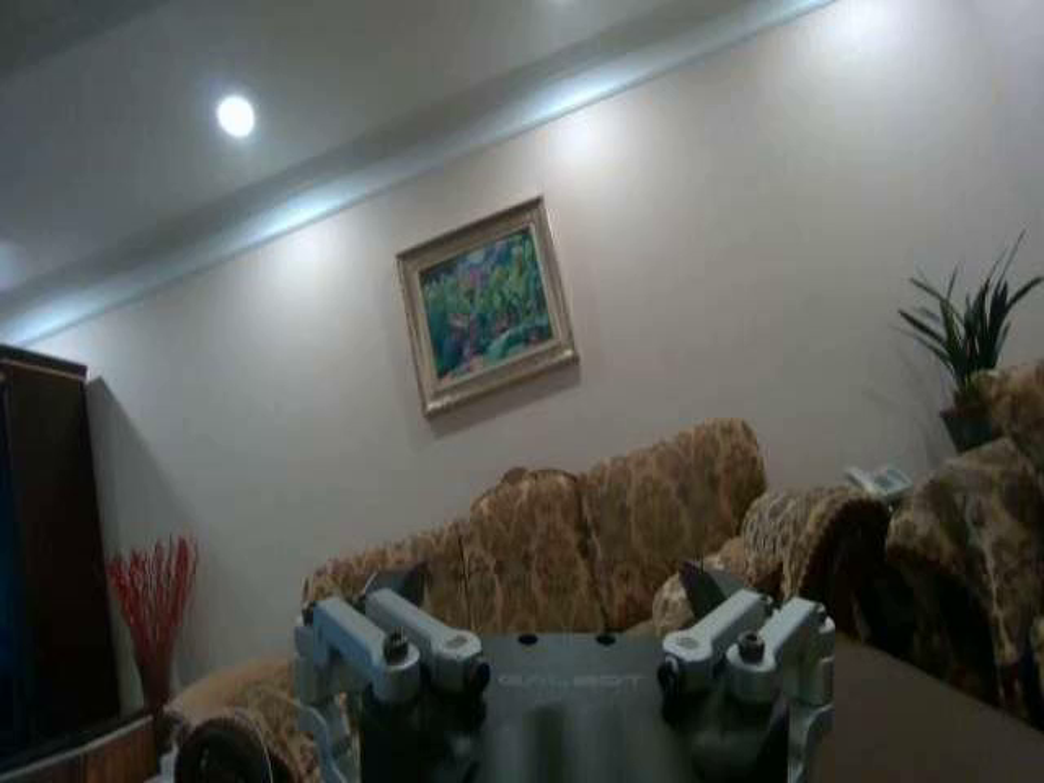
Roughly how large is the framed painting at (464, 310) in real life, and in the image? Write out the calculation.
Actual size ≈ 80.7 cm
Edges: (408, 323), (561, 290)
Size in pixels = √((561 - 408)² + (323 - 290)²) = 157 px
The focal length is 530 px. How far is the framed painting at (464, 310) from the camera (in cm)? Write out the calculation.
Distance from the camera = focal length · actual size / size in pixels = 530 · 80.7 / 157 = 272.4 cm
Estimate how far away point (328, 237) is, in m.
2.88
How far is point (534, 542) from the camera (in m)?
2.28
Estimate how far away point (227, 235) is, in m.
2.93
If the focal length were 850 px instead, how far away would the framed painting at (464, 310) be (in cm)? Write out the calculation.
Distance from the camera = focal length · actual size / size in pixels = 850 · 80.7 / 157 = 436.9 cm
